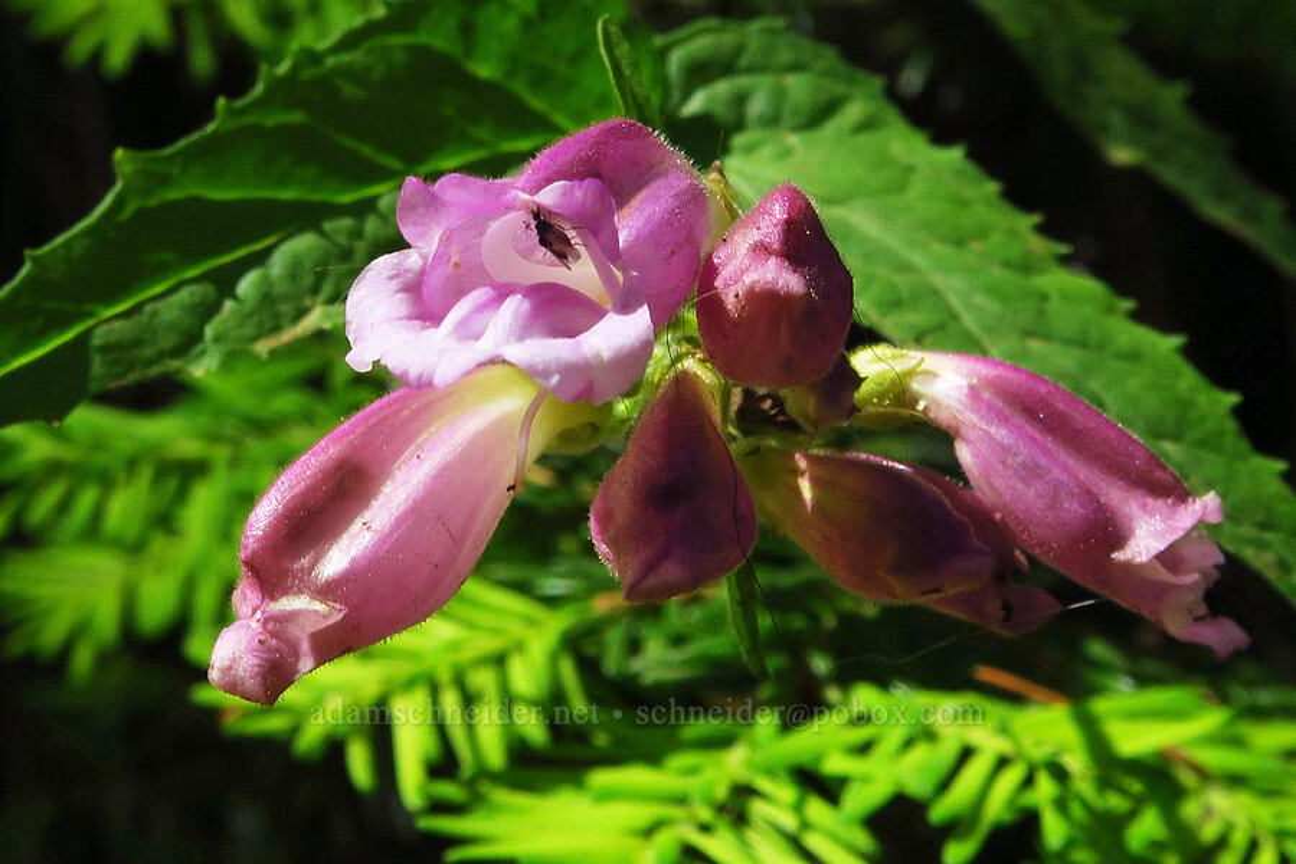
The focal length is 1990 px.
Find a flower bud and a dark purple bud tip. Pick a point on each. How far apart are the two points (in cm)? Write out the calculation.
Flower bud: pixel (897, 536), depth ≈ 14.2 cm
Dark purple bud tip: pixel (673, 498), depth ≈ 13.6 cm
Gap across the image ≈ 1.6 cm
Depth gap = 14.2 − 13.6 = 0.6 cm
Total distance = √(gap across the image² + depth gap²) = √(1.6² + 0.6²) = 1.7 cm
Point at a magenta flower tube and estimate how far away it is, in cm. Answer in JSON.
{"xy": [378, 526], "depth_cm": 14.1}
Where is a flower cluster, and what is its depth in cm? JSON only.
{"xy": [684, 473], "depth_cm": 13.7}
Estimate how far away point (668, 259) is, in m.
0.140
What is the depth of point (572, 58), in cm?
18.4
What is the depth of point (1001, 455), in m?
0.150
